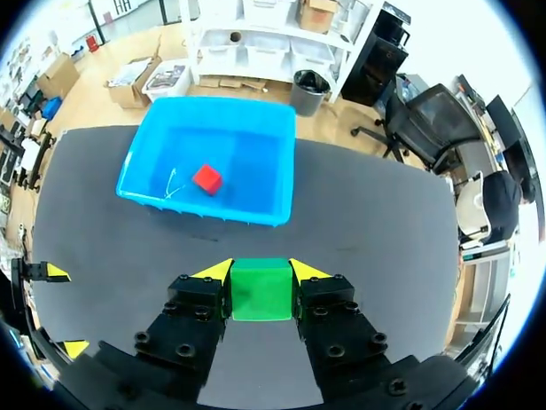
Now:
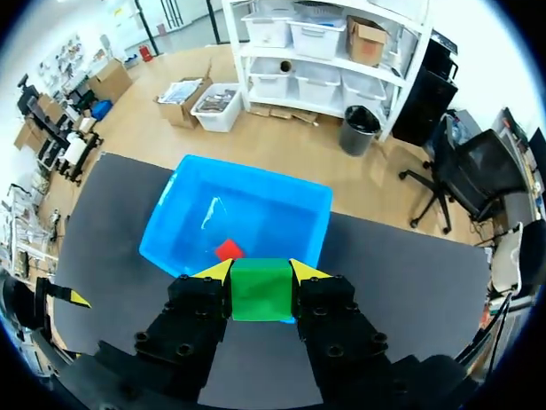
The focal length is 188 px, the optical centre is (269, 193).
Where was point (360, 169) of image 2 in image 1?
[311, 128]
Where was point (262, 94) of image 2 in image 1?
[212, 66]
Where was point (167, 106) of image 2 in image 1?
[118, 88]
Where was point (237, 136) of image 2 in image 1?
hidden
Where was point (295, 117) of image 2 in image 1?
[244, 85]
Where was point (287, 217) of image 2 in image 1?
[256, 144]
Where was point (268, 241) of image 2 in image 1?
[241, 167]
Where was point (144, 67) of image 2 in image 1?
[91, 57]
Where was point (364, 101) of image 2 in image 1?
[313, 66]
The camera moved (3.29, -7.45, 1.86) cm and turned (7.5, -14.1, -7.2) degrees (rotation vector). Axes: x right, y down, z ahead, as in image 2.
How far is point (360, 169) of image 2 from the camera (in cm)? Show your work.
Same point in image 1: (311, 128)
Lens distortion: too large to triangulate
Depth: about 111.9 cm
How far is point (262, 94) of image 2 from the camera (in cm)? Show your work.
Same point in image 1: (212, 66)
Lens distortion: too large to triangulate
Depth: about 125.0 cm
